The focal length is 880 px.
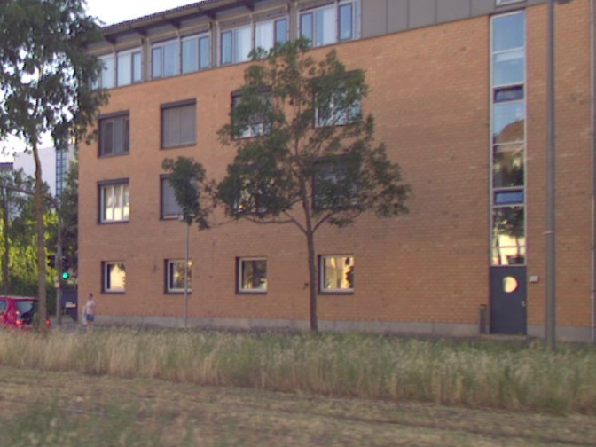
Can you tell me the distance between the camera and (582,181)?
32.1m

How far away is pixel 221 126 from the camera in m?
30.7

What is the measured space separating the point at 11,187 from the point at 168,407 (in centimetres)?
2374

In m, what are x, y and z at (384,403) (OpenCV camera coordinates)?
(0.97, 2.05, 10.92)

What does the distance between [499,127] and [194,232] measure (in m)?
12.6

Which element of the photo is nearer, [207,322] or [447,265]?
[207,322]

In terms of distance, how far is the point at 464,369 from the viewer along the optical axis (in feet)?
39.5

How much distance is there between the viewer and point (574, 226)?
32111mm

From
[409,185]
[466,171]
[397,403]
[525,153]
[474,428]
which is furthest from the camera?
[525,153]

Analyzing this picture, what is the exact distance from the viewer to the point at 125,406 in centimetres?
988

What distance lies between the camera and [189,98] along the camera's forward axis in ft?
130

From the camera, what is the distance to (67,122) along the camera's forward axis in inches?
781

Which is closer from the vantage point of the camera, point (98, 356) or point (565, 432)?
point (565, 432)

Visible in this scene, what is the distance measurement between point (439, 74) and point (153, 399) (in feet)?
85.3

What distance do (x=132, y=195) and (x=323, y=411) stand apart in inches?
1262

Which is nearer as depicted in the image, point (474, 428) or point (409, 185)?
point (474, 428)

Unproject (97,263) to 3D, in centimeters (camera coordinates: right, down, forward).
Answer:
(-946, 184, 4153)

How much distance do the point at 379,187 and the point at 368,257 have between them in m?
2.59

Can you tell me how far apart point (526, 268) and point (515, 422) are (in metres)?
23.7

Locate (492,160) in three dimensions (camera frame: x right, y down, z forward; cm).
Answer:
(645, -204, 3368)

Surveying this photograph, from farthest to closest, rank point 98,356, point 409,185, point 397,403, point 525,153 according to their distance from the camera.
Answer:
point 525,153 → point 409,185 → point 98,356 → point 397,403

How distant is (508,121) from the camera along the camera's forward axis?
35732 mm

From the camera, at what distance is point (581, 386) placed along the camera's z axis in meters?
11.6
